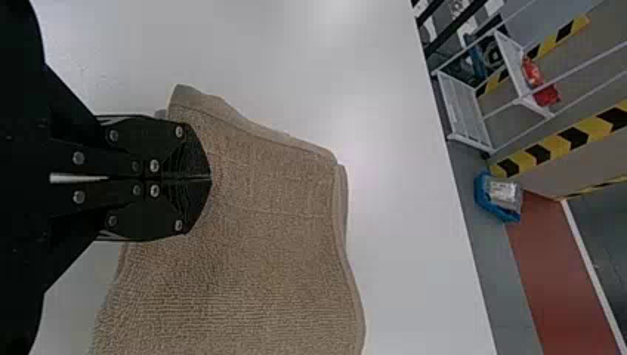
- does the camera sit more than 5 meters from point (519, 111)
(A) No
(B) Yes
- A
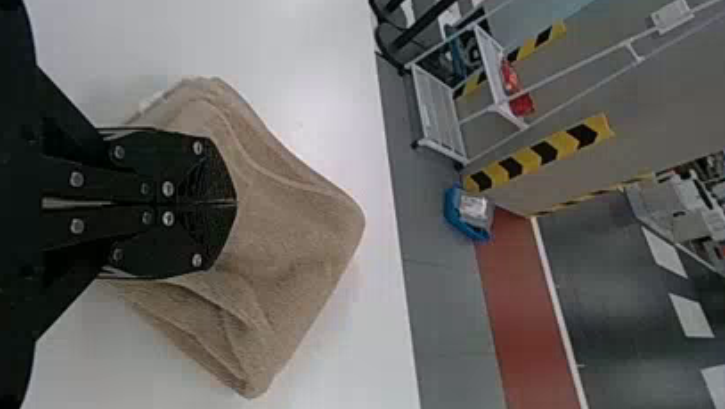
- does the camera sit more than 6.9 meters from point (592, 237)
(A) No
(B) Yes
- A
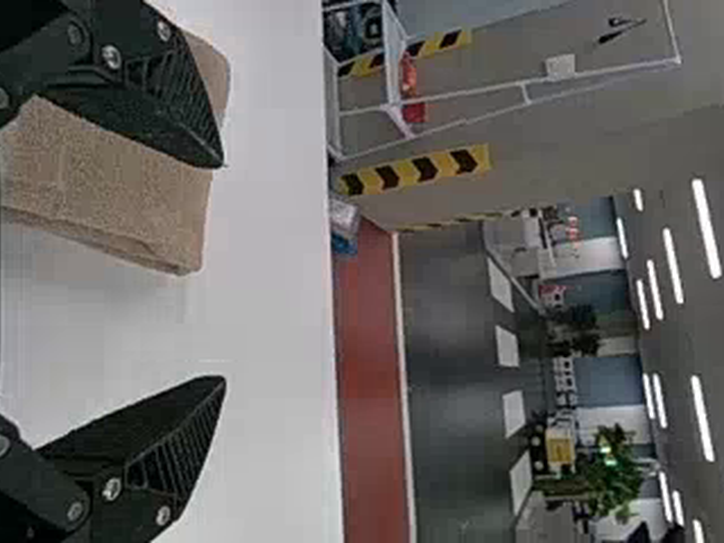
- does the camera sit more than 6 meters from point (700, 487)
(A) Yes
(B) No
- A
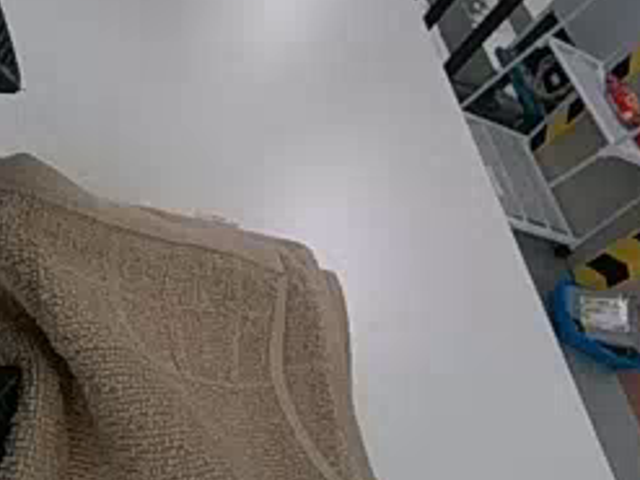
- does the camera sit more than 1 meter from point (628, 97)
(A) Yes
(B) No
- A
